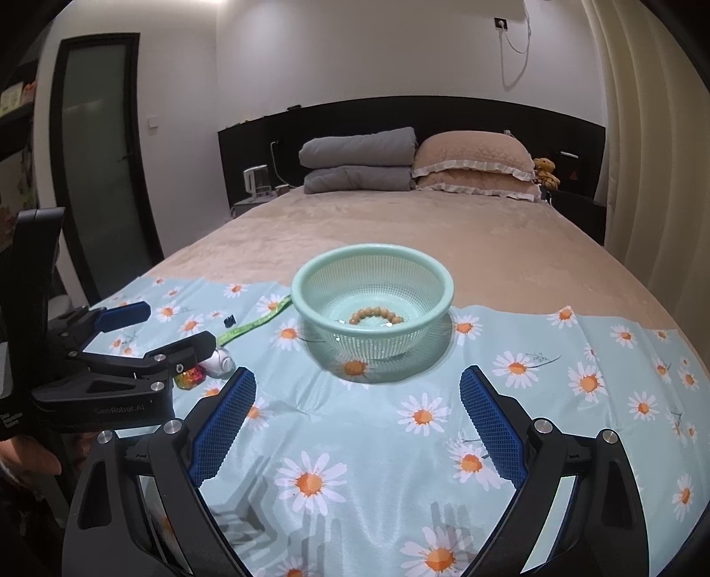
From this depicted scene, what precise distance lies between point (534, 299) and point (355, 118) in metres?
1.699

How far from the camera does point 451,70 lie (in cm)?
124.7

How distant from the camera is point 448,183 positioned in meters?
1.288

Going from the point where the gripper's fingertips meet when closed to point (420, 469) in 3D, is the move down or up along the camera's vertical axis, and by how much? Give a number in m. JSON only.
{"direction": "down", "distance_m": 0.121}

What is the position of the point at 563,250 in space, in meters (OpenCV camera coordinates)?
(0.579, -0.126, 0.584)

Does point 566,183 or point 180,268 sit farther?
point 566,183

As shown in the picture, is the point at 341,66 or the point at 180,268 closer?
the point at 180,268

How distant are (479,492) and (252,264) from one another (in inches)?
24.32

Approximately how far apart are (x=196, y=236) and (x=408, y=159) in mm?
1721

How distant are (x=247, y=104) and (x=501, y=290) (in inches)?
92.50

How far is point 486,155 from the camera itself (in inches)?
44.63

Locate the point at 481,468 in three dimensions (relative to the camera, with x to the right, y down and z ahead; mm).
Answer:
(119, 159, 196)

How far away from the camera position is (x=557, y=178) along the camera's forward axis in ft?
4.034

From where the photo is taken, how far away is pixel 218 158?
2.003 meters

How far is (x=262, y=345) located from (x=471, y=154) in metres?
1.340

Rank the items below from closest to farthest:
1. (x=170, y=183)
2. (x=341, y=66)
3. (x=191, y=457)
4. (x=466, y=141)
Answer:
(x=191, y=457)
(x=466, y=141)
(x=341, y=66)
(x=170, y=183)

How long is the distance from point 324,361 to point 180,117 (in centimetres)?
229.5

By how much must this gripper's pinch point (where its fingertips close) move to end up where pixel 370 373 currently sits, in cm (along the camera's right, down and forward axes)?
(1.9, 5.6, 18.8)

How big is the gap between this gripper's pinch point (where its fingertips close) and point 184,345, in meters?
0.105

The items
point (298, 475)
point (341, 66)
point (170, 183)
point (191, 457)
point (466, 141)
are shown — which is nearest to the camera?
point (191, 457)

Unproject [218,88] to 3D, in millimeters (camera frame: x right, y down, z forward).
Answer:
(-1217, -1868, 1709)

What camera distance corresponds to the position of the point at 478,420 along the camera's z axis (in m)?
0.093

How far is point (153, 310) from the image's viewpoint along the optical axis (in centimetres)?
47.4

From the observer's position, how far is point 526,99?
45.81 inches

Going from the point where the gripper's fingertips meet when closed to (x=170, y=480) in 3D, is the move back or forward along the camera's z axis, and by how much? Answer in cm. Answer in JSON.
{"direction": "back", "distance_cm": 8.2}

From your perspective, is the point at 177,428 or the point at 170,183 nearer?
the point at 177,428

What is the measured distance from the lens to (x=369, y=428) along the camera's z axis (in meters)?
0.256
